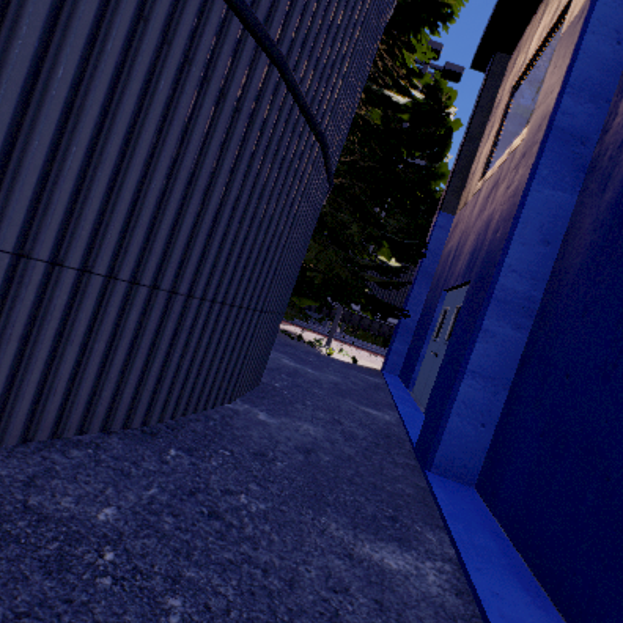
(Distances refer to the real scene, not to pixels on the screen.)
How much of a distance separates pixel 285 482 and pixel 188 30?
2842 mm

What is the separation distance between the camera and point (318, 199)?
605 centimetres

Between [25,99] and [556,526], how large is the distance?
12.0 feet

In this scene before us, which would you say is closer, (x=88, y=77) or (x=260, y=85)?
(x=88, y=77)

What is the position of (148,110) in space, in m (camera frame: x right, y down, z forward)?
(-0.87, -1.09, 2.80)

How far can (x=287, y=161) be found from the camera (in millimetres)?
4399

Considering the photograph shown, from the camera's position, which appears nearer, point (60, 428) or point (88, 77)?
point (88, 77)

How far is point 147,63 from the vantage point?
2.69 metres

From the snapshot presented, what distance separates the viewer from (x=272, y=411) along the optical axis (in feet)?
17.6

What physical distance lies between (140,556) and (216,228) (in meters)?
2.21

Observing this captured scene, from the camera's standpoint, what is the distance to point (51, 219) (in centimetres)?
250

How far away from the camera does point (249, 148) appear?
12.1 ft

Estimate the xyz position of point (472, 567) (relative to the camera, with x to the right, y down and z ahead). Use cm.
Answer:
(97, 154, 295)

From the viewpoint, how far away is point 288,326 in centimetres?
1927

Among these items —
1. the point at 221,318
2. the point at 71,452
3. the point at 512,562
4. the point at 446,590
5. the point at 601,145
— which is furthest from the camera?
the point at 601,145

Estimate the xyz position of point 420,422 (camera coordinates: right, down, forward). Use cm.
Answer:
(172, 173, 773)

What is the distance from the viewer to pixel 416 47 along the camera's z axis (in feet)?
47.7

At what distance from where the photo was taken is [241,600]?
2.02m

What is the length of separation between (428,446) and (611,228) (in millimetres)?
2641

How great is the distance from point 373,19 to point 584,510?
203 inches

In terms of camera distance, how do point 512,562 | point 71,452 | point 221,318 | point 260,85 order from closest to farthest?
1. point 71,452
2. point 512,562
3. point 260,85
4. point 221,318

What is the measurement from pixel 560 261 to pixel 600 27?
234 cm

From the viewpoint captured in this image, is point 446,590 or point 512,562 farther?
point 512,562
